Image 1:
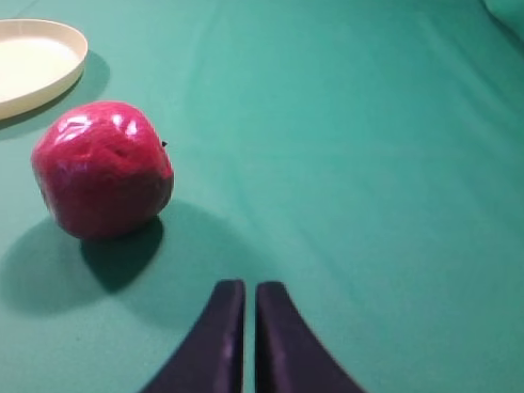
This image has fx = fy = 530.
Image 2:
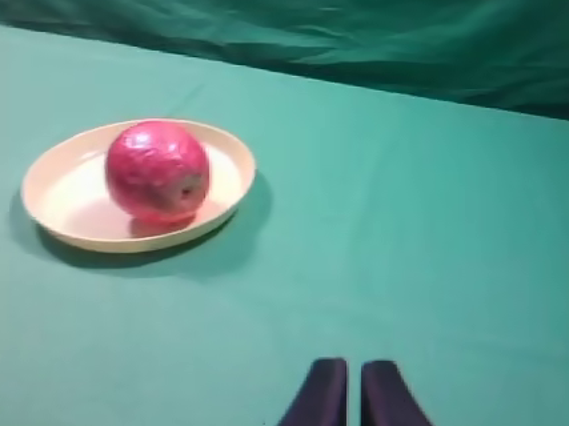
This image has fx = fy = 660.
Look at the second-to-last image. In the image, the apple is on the left.
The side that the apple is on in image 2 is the left.
